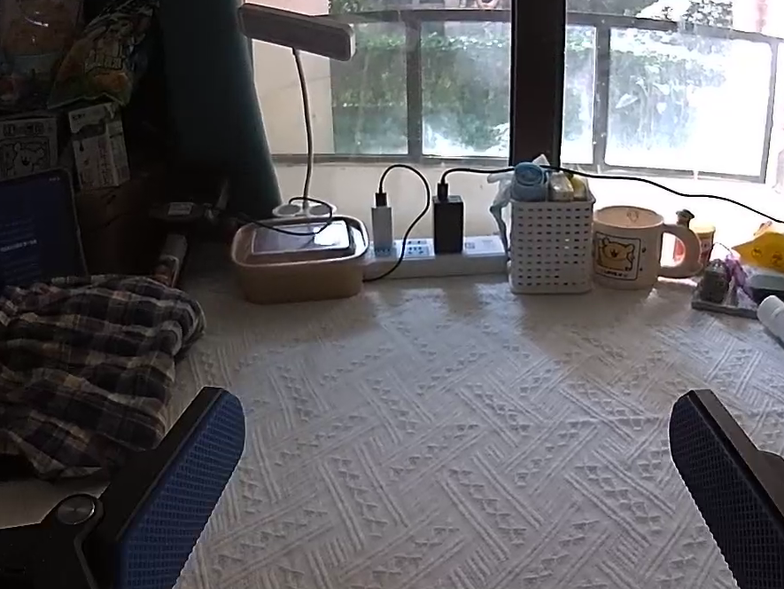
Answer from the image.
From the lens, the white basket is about 24.6 inches away.
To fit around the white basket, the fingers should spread 3.7 inches.
